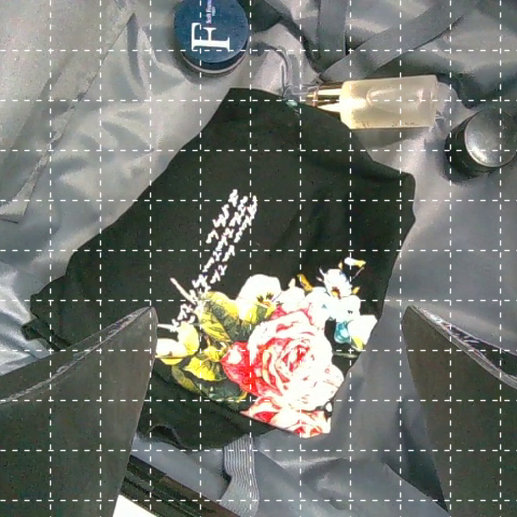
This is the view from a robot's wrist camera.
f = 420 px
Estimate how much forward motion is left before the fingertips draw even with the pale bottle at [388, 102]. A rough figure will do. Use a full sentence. To be level with the pale bottle at [388, 102], the gripper must still advance 214 mm.
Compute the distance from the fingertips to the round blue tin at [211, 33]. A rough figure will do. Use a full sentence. The gap between the jaw tips and the round blue tin at [211, 33] is about 303 mm.
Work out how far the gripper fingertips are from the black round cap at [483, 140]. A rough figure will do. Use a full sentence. The gap between the jaw tips and the black round cap at [483, 140] is about 251 mm.
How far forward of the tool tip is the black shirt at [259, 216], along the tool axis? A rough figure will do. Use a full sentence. The remaining forward travel before the fingers are even with the black shirt at [259, 216] is 150 mm.
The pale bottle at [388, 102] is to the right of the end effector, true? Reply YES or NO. YES
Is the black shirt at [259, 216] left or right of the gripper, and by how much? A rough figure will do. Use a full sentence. The side-to-side move that centers the gripper on the black shirt at [259, 216] is 17 mm left.
